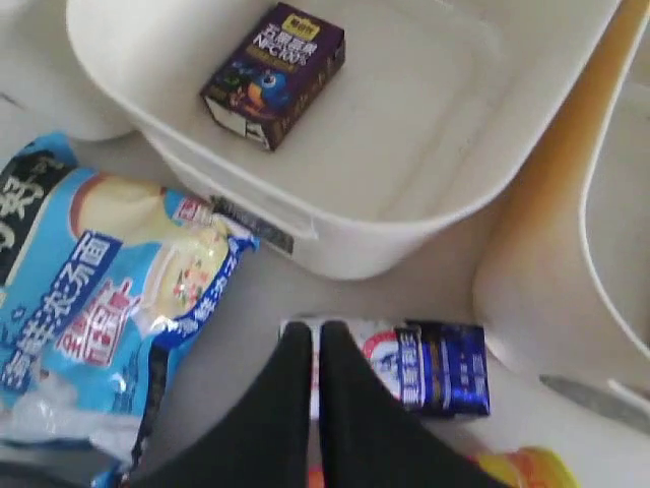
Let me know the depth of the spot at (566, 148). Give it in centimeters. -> 19.8 cm.
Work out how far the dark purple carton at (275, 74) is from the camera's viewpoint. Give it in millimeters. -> 304 mm.
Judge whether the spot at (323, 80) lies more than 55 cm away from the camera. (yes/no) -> No.
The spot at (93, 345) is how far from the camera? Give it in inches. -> 9.1 in.
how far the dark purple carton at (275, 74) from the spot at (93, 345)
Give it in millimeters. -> 180 mm.
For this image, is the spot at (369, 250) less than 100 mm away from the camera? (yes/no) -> No.
